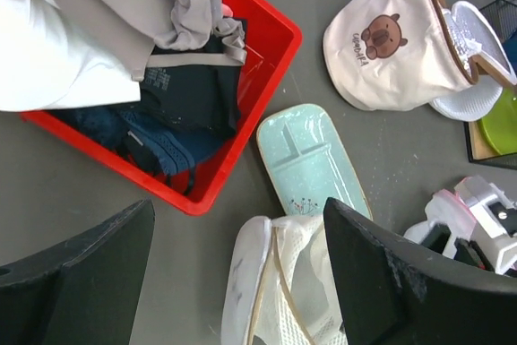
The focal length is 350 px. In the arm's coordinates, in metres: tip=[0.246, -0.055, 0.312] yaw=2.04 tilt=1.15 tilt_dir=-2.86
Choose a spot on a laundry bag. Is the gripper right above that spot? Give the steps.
Laundry bag: at (394, 56)
Spot straight below the gripper: (145, 235)
Offset right in the picture ≈ 0.314 m
Offset up in the picture ≈ 0.248 m
Picture right, in the arm's axes = (cos(yaw), sin(yaw)) = (cos(2.04), sin(2.04)) = (-0.452, 0.892)
Picture up, in the arm's axes = (-sin(yaw), cos(yaw)) = (-0.892, -0.452)
Move = offset right × picture right + offset up × picture up = 0.314 × (-0.452, 0.892) + 0.248 × (-0.892, -0.452) = (-0.363, 0.168) m
Goal = tip + move = (0.246, -0.055) + (-0.363, 0.168) = (-0.117, 0.113) m
Distance to move = √((-0.363)² + 0.168²) = 0.400 m
Lined up (within 0.02 m)? 0.400 ≥ 0.02, so no
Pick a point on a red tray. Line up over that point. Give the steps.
Red tray: at (275, 37)
Spot straight below the gripper: (145, 235)
Offset right in the picture ≈ 0.150 m
Offset up in the picture ≈ 0.267 m
Picture right, in the arm's axes = (cos(yaw), sin(yaw)) = (cos(2.04), sin(2.04)) = (-0.452, 0.892)
Picture up, in the arm's axes = (-sin(yaw), cos(yaw)) = (-0.892, -0.452)
Move = offset right × picture right + offset up × picture up = 0.150 × (-0.452, 0.892) + 0.267 × (-0.892, -0.452) = (-0.306, 0.013) m
Goal = tip + move = (0.246, -0.055) + (-0.306, 0.013) = (-0.060, -0.042) m
Distance to move = √((-0.306)² + 0.013²) = 0.306 m
Lined up to begin with (within 0.02 m)? 0.306 ≥ 0.02, so no
